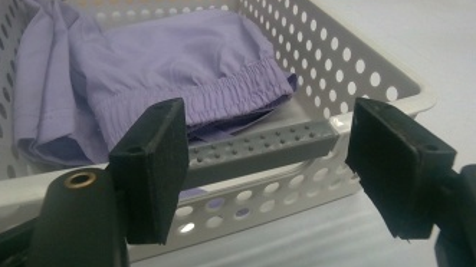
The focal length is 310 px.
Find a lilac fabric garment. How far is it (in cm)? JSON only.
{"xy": [194, 56], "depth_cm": 26.3}
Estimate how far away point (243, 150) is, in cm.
11.3
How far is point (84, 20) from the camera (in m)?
0.253
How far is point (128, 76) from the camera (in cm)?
20.7
